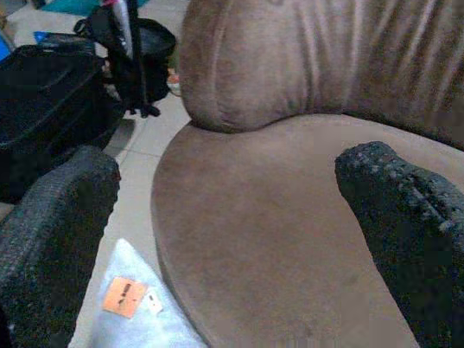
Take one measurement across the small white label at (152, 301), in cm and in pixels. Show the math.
Real size ≈ 3.1 cm
Endpoints: (147, 290), (158, 312)
Apparent size = √((158 - 147)² + (312 - 290)²) = 25 px
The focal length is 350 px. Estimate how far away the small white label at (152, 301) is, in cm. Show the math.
Depth = focal length × real size / apparent size = 350 × 3.1 / 25 = 43.4 cm
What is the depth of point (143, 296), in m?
0.457
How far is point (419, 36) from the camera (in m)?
0.597
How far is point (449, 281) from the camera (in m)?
0.062
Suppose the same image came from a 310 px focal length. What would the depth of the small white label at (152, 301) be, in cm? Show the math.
Depth = focal length × real size / apparent size = 310 × 3.1 / 25 = 38.4 cm
